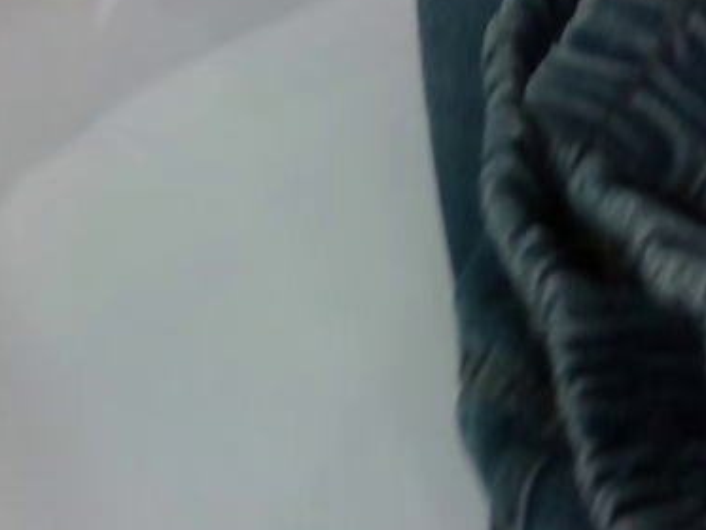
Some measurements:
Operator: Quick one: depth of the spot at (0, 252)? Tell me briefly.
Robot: The depth at the spot at (0, 252) is 40.0 centimeters.
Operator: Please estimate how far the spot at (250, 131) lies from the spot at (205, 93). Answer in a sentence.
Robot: The Euclidean distance from the spot at (250, 131) to the spot at (205, 93) measures 2.8 centimeters.
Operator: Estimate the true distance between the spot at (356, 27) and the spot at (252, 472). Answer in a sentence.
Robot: The distance of the spot at (356, 27) from the spot at (252, 472) is about 15.5 centimeters.
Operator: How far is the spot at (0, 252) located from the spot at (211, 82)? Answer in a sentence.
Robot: A string stretched from the spot at (0, 252) to the spot at (211, 82) would measure 9.5 centimeters.
